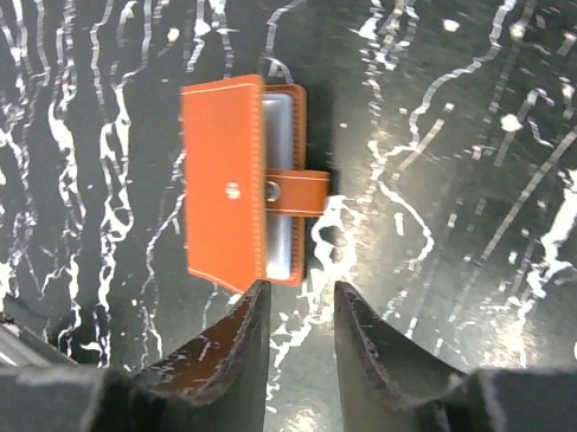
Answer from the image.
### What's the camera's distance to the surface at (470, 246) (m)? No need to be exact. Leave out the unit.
0.20

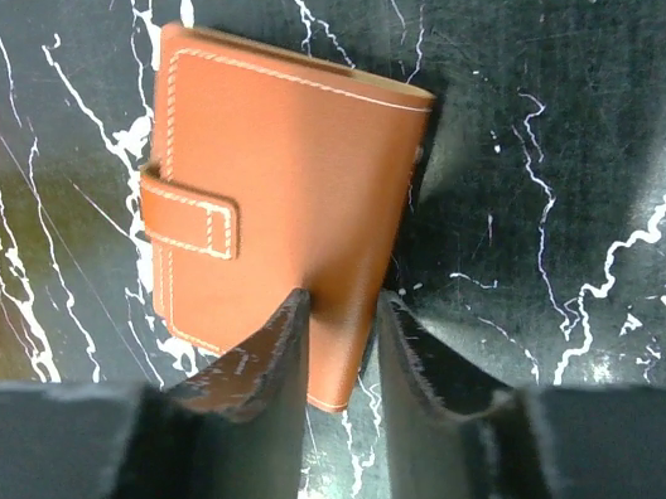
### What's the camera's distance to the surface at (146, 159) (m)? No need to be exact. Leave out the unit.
0.17

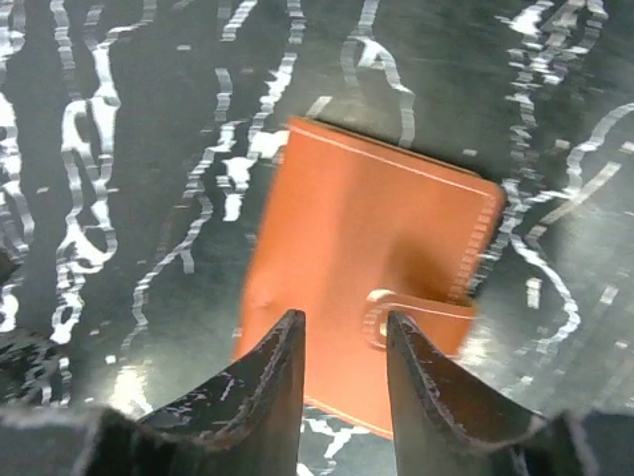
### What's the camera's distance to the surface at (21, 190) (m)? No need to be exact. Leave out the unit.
0.25

